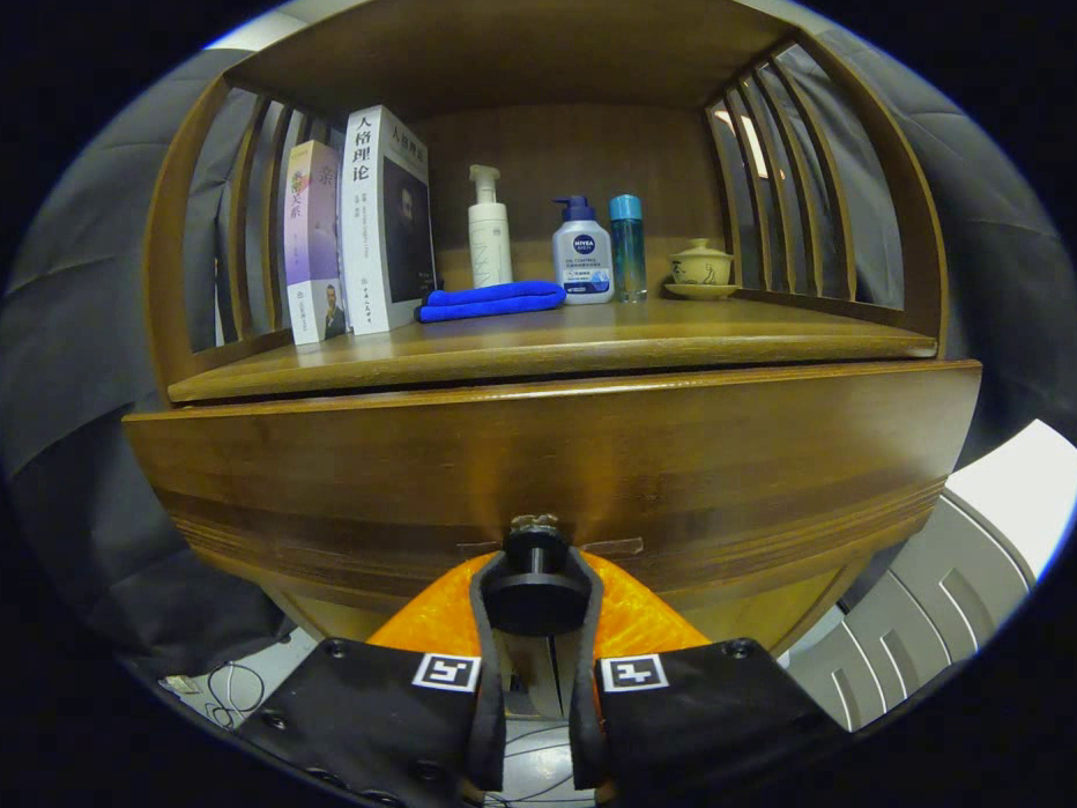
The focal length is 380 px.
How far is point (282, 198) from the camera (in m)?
0.258
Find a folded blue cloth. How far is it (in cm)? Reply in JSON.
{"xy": [491, 301], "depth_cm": 32.5}
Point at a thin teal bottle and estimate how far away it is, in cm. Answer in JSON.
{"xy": [626, 247], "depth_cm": 36.5}
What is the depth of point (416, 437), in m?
0.131
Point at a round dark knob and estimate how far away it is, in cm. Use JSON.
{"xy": [535, 583], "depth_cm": 10.7}
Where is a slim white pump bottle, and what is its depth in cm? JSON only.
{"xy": [489, 230], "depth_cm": 35.5}
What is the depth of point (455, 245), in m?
0.443
